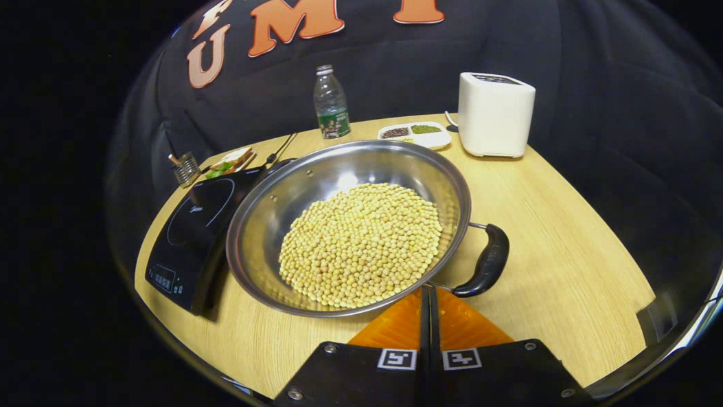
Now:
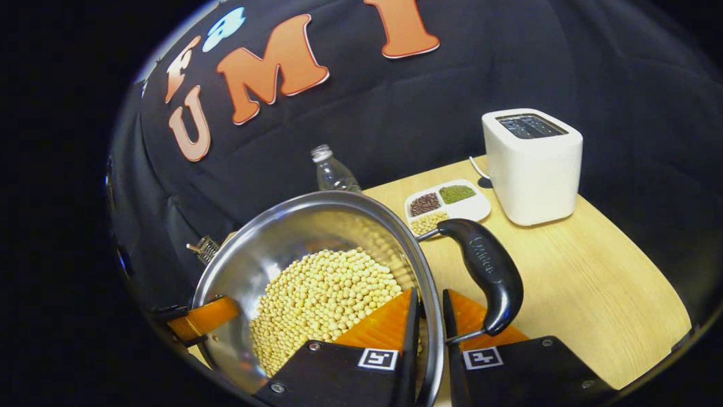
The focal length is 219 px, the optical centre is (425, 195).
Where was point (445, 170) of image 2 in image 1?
[420, 117]
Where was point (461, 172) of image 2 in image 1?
[434, 119]
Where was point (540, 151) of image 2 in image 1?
[497, 93]
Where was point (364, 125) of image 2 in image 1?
[361, 71]
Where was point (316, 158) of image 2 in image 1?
[319, 72]
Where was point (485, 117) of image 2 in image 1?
[463, 73]
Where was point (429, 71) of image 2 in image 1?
[428, 38]
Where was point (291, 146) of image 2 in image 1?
[293, 78]
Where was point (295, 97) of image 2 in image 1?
[309, 40]
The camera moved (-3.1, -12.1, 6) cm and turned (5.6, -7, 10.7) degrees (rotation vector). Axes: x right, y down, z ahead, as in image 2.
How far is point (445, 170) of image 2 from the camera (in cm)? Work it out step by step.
Match in image 1: (420, 117)
Lens distortion: too large to triangulate
Estimated depth ≈ 57.2 cm
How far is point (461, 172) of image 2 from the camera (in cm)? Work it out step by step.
Match in image 1: (434, 119)
Lens distortion: too large to triangulate
Estimated depth ≈ 53.9 cm
